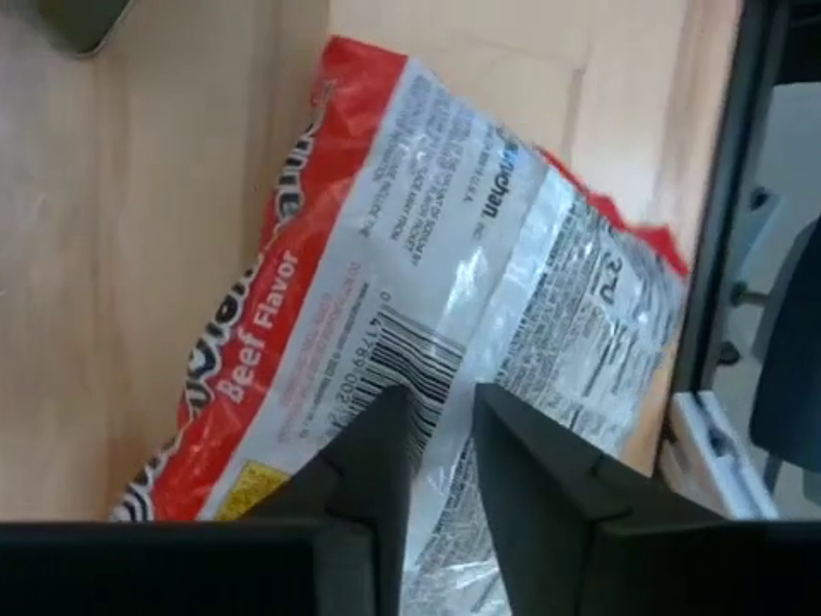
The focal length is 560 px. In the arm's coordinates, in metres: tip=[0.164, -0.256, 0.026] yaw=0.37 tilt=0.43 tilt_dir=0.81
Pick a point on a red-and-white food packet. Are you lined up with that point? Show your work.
Red-and-white food packet: at (450, 274)
Spot straight below the gripper: (449, 410)
Gap right in the picture ≈ -0.004 m
Gap up in the picture ≈ 0.027 m
Picture right, in the arm's axes = (cos(yaw), sin(yaw)) = (cos(0.37), sin(0.37)) = (0.932, 0.362)
Picture up, in the arm's axes = (-sin(yaw), cos(yaw)) = (-0.362, 0.932)
Move = gap right × picture right + gap up × picture up = -0.004 × (0.932, 0.362) + 0.027 × (-0.362, 0.932) = (-0.014, 0.024) m
New position = tip + move = (0.164, -0.256) + (-0.014, 0.024) = (0.150, -0.232) m
Distance to move = √((-0.014)² + 0.024²) = 0.028 m
Lined up (within 0.02 m)? 0.028 ≥ 0.02, so no
